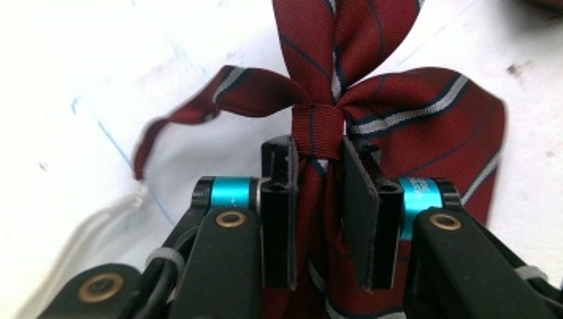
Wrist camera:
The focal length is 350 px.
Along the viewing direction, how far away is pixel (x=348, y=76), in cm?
9.2
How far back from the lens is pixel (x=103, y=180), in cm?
16.0
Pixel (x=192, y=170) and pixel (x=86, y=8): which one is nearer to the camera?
pixel (x=192, y=170)
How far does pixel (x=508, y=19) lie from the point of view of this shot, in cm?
17.5
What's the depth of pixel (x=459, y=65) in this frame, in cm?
16.8
